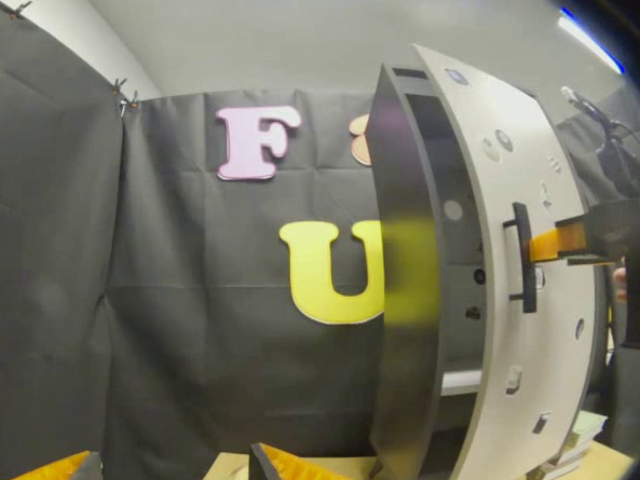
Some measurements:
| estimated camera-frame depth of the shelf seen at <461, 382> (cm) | 52.5 |
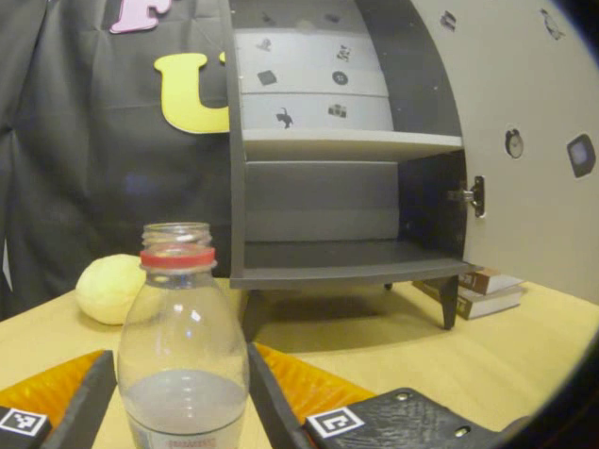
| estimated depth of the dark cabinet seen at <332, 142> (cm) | 41.7 |
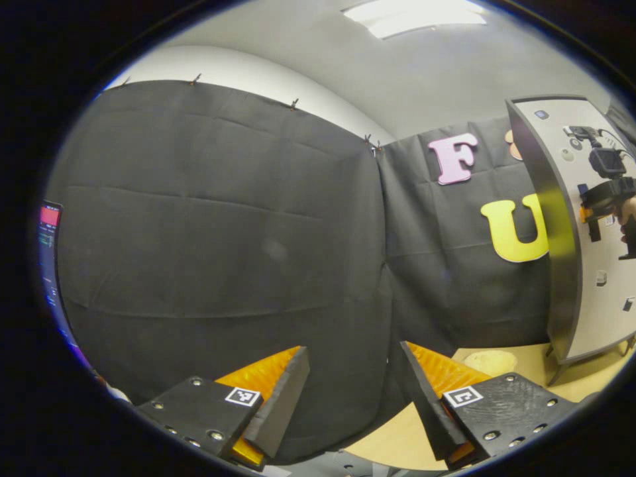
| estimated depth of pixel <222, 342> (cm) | 52.1 |
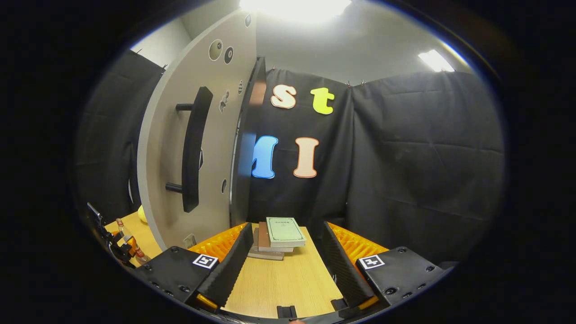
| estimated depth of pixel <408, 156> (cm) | 52.6 |
